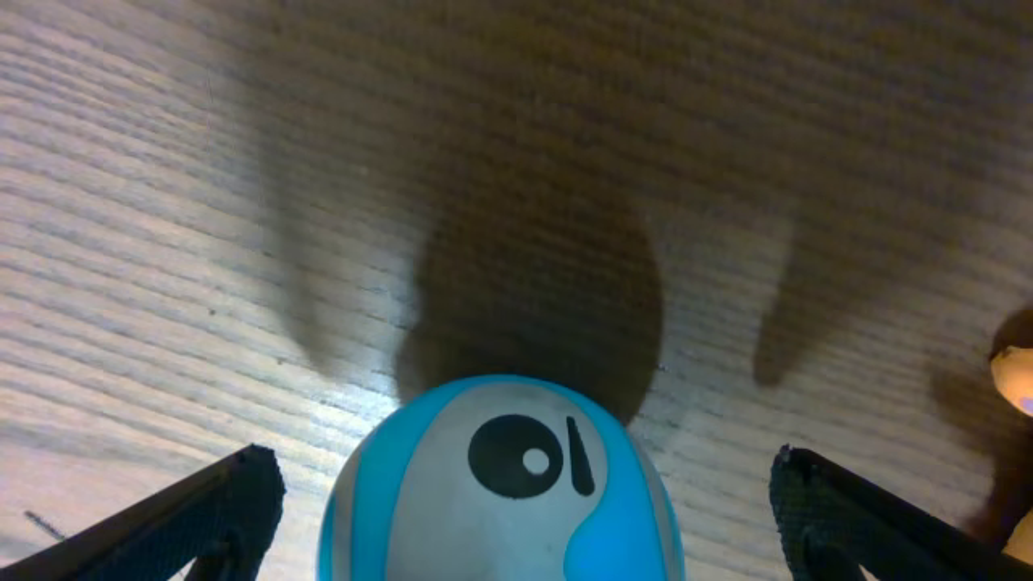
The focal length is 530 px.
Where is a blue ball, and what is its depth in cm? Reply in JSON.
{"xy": [501, 486], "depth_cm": 7.4}
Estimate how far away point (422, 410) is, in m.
0.086
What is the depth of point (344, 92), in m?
0.088
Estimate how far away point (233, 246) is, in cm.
10.2
